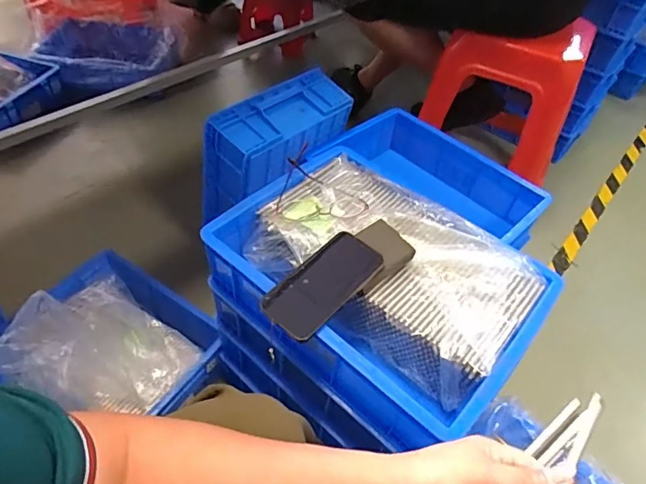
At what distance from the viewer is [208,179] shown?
0.92 meters

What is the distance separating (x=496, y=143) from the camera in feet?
4.20

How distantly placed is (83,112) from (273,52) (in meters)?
0.76

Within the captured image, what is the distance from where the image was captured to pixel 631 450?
0.89 m

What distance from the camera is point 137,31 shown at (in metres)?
1.78

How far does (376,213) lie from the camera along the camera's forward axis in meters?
0.69

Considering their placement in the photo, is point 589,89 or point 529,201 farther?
point 589,89

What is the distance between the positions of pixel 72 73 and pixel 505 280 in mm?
1384

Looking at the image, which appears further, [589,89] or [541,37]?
[589,89]

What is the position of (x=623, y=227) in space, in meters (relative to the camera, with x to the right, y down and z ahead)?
(0.863, -0.043, 1.325)

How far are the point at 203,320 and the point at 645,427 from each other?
90.4cm

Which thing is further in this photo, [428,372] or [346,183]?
[346,183]

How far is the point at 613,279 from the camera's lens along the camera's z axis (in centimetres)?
118.6

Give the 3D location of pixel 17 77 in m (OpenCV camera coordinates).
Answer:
(-0.869, -0.468, 1.311)

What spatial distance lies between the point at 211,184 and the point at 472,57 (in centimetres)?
64.9

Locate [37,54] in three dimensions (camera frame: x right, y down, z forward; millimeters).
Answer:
(-882, -579, 1426)

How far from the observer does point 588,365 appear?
40.28 inches

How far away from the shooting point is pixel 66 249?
109.0 cm

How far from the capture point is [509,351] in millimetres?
550

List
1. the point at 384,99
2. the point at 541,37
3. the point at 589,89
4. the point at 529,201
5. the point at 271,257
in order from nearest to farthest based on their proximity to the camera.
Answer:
the point at 271,257, the point at 529,201, the point at 541,37, the point at 589,89, the point at 384,99

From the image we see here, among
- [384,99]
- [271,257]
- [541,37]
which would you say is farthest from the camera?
[384,99]

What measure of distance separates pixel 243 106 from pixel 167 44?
2.951 ft

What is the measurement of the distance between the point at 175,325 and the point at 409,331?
18.91 inches
